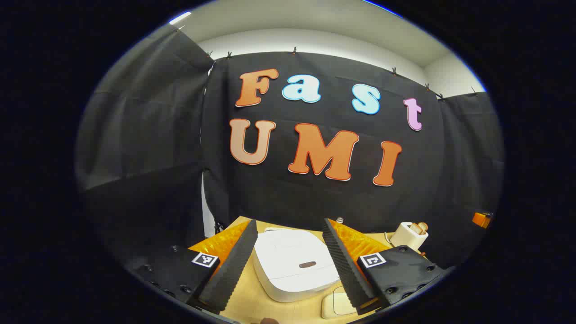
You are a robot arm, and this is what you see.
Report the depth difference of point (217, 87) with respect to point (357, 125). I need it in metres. 0.115 m
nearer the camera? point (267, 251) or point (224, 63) point (267, 251)
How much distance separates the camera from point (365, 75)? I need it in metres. 0.682 m
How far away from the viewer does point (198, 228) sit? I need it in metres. 0.900 m
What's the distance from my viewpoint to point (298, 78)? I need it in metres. 0.753 m
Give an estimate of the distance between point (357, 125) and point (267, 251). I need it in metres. 0.799 m
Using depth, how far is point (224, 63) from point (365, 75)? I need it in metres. 1.073 m
